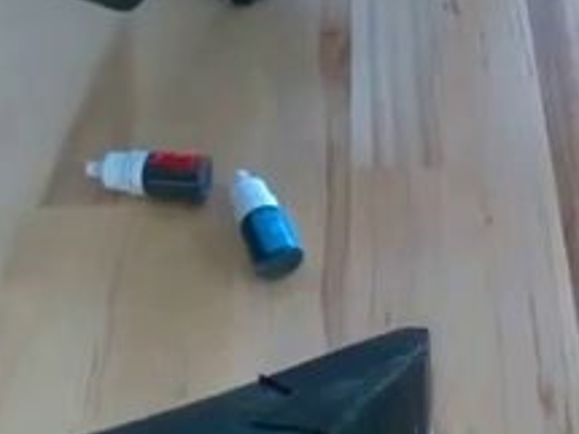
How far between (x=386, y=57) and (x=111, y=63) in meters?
0.125

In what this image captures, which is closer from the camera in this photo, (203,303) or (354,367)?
(354,367)

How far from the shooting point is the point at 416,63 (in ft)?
1.349

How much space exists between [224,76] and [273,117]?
34mm

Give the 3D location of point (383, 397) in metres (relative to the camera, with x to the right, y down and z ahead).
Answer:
(0.009, 0.017, 0.083)

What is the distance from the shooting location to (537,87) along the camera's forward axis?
39.7 centimetres

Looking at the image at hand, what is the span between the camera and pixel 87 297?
1.155ft

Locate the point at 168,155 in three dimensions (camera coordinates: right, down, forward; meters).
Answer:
(-0.046, -0.025, 0.368)

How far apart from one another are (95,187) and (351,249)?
0.110 metres

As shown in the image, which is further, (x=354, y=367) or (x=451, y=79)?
(x=451, y=79)

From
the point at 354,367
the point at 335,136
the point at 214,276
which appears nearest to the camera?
the point at 354,367

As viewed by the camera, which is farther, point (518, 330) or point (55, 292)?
point (55, 292)

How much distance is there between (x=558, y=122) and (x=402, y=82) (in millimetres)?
75

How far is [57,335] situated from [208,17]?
0.174 metres

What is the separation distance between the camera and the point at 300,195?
372mm

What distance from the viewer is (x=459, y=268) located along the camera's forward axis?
0.345 metres

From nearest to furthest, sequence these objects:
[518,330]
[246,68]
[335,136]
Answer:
1. [518,330]
2. [335,136]
3. [246,68]

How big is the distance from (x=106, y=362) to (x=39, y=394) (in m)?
0.024

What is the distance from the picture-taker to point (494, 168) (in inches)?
14.64

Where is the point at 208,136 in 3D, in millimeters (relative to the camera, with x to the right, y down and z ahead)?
(-33, -35, 394)

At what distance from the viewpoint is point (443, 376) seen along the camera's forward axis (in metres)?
0.319

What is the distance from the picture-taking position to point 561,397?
1.013ft

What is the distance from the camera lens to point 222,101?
40.5 centimetres
